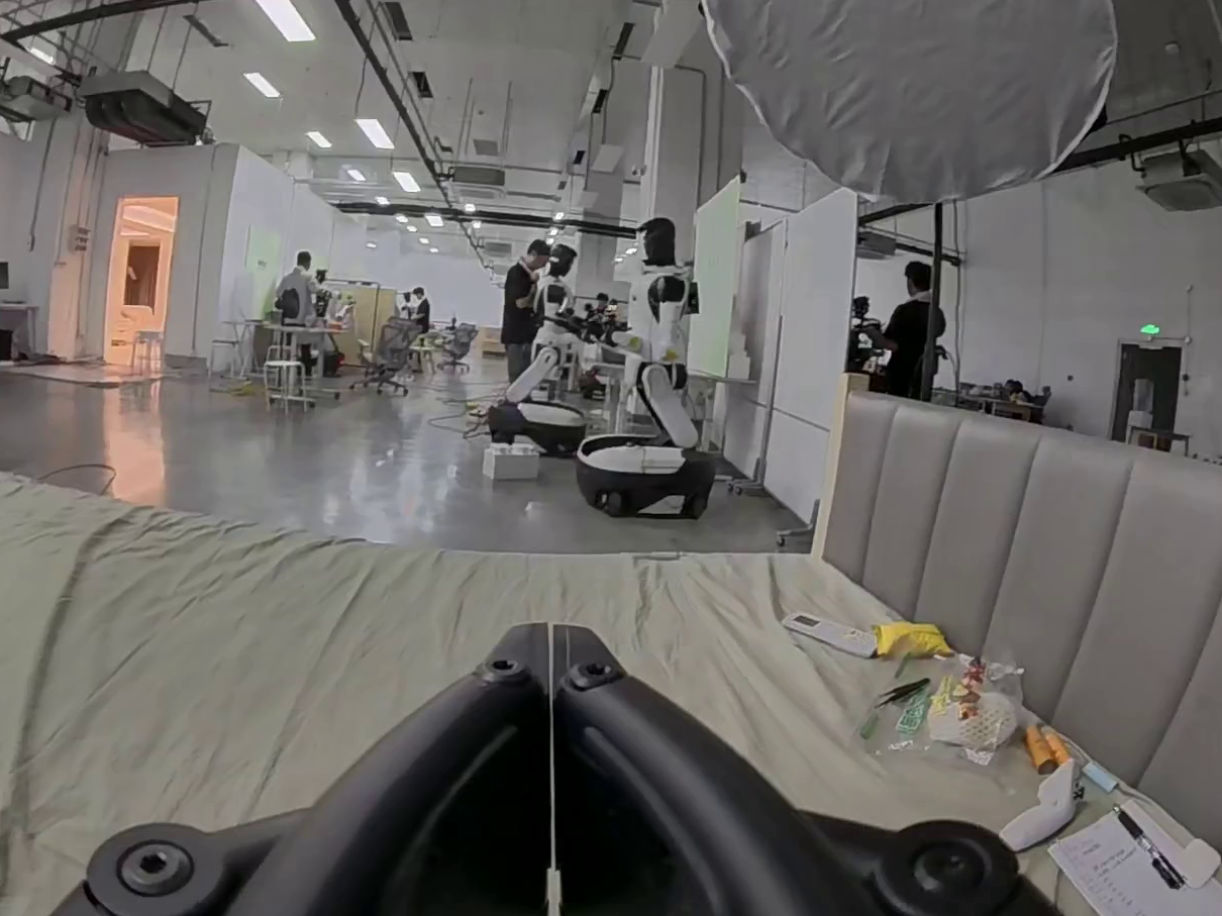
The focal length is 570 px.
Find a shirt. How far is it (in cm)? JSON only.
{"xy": [517, 323], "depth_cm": 470.3}
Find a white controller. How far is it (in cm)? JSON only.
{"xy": [853, 641], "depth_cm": 69.6}
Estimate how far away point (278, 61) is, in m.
6.15
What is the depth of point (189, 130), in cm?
586.0
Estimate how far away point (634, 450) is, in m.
2.93
